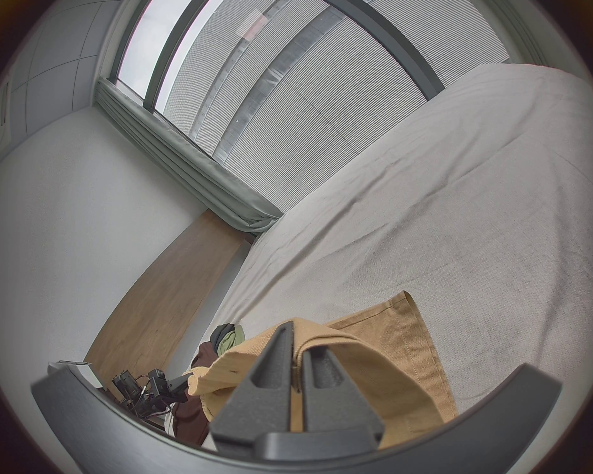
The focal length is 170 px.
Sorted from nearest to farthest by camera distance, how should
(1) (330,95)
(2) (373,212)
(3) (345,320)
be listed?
1. (3) (345,320)
2. (2) (373,212)
3. (1) (330,95)

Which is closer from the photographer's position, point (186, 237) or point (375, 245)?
point (375, 245)

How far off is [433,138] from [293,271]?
581mm

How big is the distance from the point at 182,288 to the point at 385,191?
3.611ft

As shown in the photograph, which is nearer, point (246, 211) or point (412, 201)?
point (412, 201)

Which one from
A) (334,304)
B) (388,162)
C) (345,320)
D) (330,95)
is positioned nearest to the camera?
(345,320)

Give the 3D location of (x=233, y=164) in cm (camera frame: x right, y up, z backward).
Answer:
(-46.0, 53.3, -110.6)

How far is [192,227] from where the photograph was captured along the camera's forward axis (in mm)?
1079

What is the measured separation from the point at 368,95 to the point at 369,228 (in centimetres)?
88.7

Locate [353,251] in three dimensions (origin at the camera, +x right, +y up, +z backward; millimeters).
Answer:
(122, -31, -345)

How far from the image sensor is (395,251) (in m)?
0.26

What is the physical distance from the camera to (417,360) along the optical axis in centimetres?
12.5

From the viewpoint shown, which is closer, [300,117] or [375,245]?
[375,245]

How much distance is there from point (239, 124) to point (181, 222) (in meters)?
0.80

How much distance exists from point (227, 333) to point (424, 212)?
0.61 m

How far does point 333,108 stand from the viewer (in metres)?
0.80

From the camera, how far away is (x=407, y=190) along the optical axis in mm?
325

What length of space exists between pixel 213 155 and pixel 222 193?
30.2 cm

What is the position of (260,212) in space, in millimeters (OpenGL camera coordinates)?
(-275, 182, -1226)

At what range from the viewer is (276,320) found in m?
0.39

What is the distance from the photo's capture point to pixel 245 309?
0.56 meters

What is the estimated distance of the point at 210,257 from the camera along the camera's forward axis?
1.06 meters

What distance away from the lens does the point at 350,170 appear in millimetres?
751
